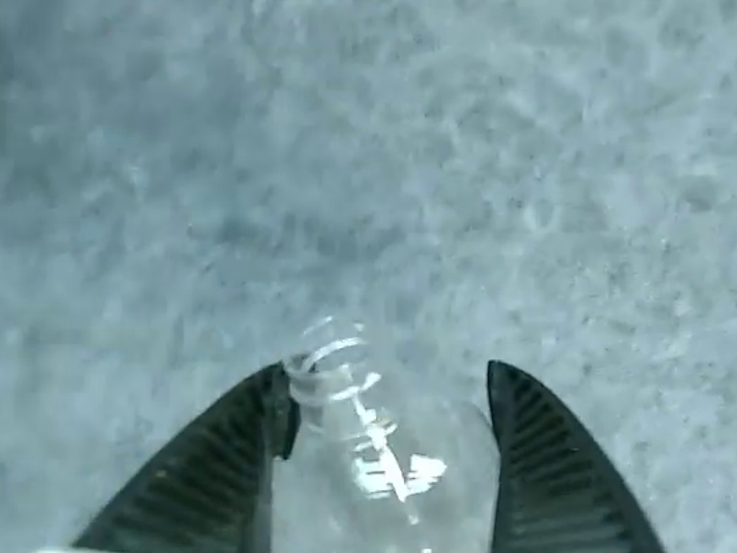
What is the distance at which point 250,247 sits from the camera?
0.469ft

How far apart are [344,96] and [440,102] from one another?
0.069 ft

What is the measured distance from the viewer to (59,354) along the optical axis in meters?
0.150

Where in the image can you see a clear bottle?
(371, 468)

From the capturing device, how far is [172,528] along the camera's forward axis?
0.272 ft

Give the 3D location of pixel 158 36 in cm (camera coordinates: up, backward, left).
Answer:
(5.1, -13.4, 4.5)

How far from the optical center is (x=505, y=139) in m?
0.137

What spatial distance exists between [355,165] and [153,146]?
0.044 metres

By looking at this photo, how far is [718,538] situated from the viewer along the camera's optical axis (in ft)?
0.525

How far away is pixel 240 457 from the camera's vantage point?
0.098 m

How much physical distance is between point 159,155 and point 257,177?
0.071 ft

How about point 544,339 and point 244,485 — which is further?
point 544,339

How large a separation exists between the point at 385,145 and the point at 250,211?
0.110 feet

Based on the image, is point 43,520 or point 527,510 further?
point 43,520

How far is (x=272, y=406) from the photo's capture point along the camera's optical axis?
110mm

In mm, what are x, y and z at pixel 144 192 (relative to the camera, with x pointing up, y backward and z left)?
(19, -141, 50)

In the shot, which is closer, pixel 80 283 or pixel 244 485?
pixel 244 485

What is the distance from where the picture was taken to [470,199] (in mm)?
140
